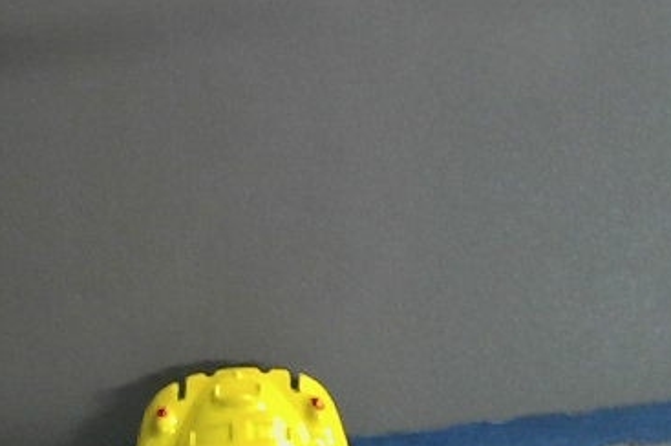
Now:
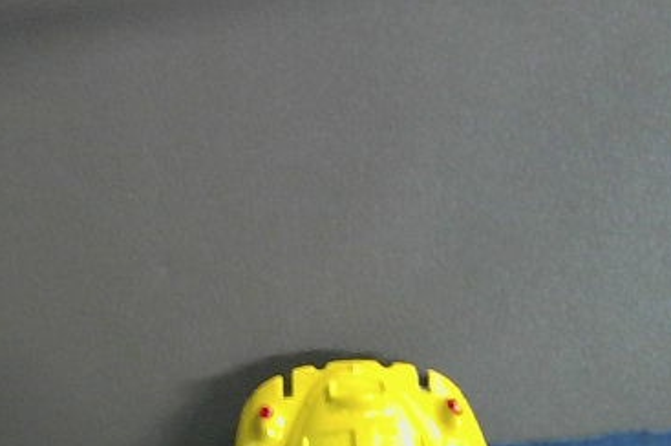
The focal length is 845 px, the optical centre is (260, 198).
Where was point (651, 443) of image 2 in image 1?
[490, 431]
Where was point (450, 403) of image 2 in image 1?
[314, 400]
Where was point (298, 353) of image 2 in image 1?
[194, 364]
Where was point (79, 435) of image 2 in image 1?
[8, 440]
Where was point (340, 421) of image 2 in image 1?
[222, 416]
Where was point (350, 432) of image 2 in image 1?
[228, 425]
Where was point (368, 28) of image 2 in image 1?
[246, 91]
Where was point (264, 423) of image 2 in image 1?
[160, 421]
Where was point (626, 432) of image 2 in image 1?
[469, 422]
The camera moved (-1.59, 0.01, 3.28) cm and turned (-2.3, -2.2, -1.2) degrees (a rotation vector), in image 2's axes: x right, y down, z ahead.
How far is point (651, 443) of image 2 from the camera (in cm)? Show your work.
Match in image 1: (490, 431)
Lens distortion: small
Corrected for the turn = (490, 431) rotated by (2.3, 2.2, 1.2) degrees = (518, 402)
Disparity in x = 518 − 651 = -133 px
Pixels from centre = 518 − 260 = 258 px
Depth = (focal length × move right − pixels from centre × move ahead) ÷ disparity = (845 × (-1.59) − 258 × 3.28) ÷ (-133) = (-1343.55 − 846.24) ÷ (-133) = -2189.79 ÷ (-133) = 16.5 cm
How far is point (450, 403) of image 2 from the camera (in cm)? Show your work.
Match in image 1: (314, 400)
Lens distortion: small
Corrected for the turn = (314, 400) rotated by (2.3, 2.2, 1.2) degrees = (342, 366)
Disparity in x = 342 − 450 = -108 px
Pixels from centre = 342 − 260 = 82 px
Depth = (focal length × move right − pixels from centre × move ahead) ÷ disparity = (845 × (-1.59) − 82 × 3.28) ÷ (-108) = (-1343.55 − 268.96) ÷ (-108) = -1612.51 ÷ (-108) = 14.9 cm
